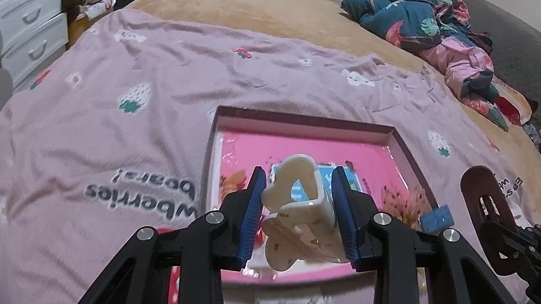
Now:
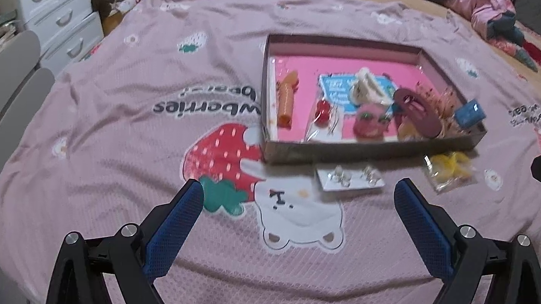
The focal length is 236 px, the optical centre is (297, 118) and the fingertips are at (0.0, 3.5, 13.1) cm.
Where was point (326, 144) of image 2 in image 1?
[269, 281]
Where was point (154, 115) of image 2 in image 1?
[87, 199]
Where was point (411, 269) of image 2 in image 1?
out of view
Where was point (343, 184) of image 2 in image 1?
out of view
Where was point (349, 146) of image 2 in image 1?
[295, 282]
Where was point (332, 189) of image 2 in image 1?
out of view
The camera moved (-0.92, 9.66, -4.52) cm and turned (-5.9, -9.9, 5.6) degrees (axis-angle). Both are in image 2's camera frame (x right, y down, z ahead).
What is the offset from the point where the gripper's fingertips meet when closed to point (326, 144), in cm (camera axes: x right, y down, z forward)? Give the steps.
Same point in image 1: (269, 281)
Lens distortion: too large to triangulate
Estimated depth: about 22.0 cm
Right of the camera = (x - centre x) * depth / focal length = (326 - 297) * 22.0 / 236 = 2.7 cm
Down from the camera = (y - centre y) * depth / focal length = (144 - 118) * 22.0 / 236 = 2.4 cm
From the fingertips = (right, down, depth) - fingertips = (2.7, 2.4, 22.0) - (0.0, 3.5, 13.1) = (2.7, -1.1, 8.9) cm
Is that point where the fingertips would close? no
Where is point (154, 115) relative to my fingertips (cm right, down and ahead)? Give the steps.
Same point in image 1: (87, 199)
Lens distortion: too large to triangulate
Estimated depth: about 26.4 cm
Right of the camera: about -18.5 cm
Down from the camera: about -0.4 cm
From the fingertips = (right, down, depth) - fingertips = (-18.5, -0.4, 26.4) - (0.0, 3.5, 13.1) = (-18.5, -3.9, 13.3) cm
Is that point where the fingertips would close? no
